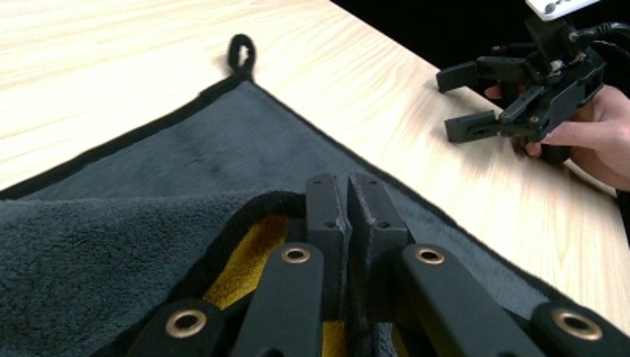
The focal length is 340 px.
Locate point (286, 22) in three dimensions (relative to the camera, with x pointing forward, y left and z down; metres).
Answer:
(0.360, 0.030, -0.166)

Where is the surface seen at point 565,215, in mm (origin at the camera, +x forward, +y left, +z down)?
(300, -221, 32)

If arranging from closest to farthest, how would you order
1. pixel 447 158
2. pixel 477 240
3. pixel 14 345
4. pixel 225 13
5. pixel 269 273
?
pixel 269 273, pixel 14 345, pixel 477 240, pixel 447 158, pixel 225 13

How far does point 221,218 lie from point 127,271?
0.03m

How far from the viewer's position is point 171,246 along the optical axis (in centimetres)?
11.2

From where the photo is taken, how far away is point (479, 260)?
217mm

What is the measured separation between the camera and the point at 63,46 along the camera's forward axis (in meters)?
0.22

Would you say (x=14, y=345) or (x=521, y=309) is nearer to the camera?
(x=14, y=345)

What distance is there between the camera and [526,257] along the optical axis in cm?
24.3

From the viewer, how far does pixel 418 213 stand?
225 millimetres

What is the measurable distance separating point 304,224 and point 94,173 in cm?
12.9

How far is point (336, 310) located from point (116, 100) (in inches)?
7.66

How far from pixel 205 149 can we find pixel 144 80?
2.86 inches

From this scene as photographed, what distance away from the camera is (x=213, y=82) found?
0.820 ft

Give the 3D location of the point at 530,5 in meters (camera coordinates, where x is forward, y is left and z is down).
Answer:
(0.281, -0.179, -0.143)

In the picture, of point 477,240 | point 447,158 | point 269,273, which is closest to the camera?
point 269,273

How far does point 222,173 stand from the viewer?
0.19m

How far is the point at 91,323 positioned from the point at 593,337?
0.393ft

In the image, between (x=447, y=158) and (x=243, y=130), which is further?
(x=447, y=158)

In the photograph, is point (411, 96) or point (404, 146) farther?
point (411, 96)

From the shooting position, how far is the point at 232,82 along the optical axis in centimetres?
24.7

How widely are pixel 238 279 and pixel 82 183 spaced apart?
3.56 inches

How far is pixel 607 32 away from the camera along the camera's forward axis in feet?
0.85
